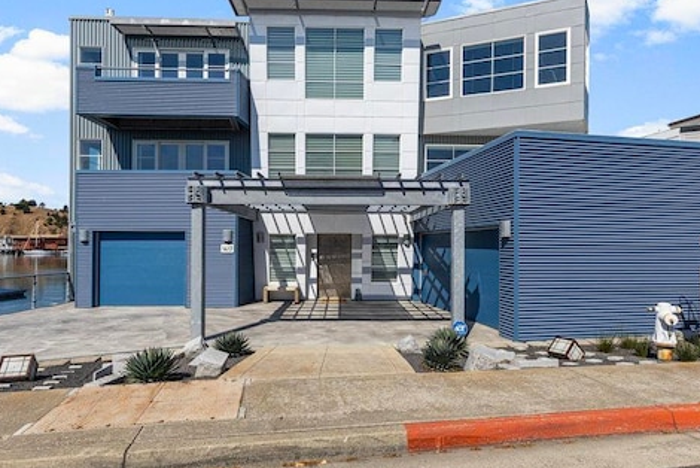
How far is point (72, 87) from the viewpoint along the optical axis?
2096 centimetres

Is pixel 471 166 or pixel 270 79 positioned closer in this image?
pixel 471 166

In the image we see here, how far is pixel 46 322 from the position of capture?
13611 millimetres

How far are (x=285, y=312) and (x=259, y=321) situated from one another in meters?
1.87

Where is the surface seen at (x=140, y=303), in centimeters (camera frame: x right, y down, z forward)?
(-724, 239, 1706)

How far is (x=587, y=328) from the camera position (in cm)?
1088

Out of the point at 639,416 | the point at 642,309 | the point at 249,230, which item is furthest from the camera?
the point at 249,230

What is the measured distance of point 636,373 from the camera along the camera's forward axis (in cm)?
731

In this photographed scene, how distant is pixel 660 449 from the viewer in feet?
16.4

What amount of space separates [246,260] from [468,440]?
545 inches

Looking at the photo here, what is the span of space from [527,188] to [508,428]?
665cm

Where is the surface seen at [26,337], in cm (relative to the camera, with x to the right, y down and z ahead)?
(-750, 239, 1140)

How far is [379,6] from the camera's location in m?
18.8

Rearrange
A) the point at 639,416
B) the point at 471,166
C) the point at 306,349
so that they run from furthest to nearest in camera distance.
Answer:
the point at 471,166, the point at 306,349, the point at 639,416

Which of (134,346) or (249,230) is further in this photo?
(249,230)

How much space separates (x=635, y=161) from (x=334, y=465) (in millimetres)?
10021

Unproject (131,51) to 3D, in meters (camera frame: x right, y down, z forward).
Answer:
(-9.03, -7.55, 20.48)

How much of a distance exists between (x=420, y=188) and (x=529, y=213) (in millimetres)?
2387

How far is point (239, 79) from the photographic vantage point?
704 inches

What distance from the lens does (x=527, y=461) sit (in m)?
4.73

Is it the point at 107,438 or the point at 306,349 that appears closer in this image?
the point at 107,438

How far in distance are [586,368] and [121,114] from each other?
1648 cm

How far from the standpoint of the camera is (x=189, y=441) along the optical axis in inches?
186
